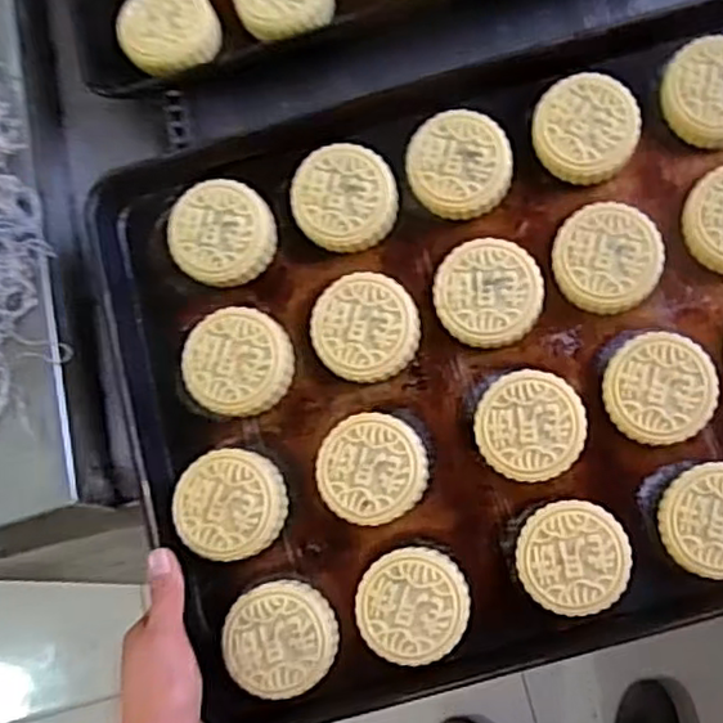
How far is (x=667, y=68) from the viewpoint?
53.6cm

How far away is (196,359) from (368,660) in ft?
0.762

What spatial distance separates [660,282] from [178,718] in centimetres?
41.1

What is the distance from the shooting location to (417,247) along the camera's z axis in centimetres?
57.3

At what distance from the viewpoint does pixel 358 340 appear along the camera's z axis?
0.543 metres

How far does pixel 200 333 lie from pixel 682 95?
0.368 meters

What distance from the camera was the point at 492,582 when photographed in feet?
1.707

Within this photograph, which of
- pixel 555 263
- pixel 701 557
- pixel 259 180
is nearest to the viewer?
pixel 701 557

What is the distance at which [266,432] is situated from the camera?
0.571m

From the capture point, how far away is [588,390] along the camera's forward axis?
521mm

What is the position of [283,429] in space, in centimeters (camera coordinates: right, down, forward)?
(-5.2, 4.8, 57.0)

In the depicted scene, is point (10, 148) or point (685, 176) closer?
point (685, 176)

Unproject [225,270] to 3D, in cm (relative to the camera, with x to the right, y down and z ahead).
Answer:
(-9.1, -6.2, 57.2)

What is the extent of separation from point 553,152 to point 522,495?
0.776ft

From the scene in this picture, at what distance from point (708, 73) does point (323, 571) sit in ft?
1.403

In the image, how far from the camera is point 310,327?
21.86 inches

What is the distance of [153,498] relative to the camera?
551 mm

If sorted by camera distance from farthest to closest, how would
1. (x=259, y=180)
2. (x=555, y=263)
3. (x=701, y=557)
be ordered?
(x=259, y=180), (x=555, y=263), (x=701, y=557)

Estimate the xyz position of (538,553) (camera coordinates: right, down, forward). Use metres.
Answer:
(0.113, 0.123, 0.495)

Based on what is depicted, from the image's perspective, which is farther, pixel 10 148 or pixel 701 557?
pixel 10 148

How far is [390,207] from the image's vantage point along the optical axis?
56.1 centimetres

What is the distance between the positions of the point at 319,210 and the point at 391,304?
0.275 ft
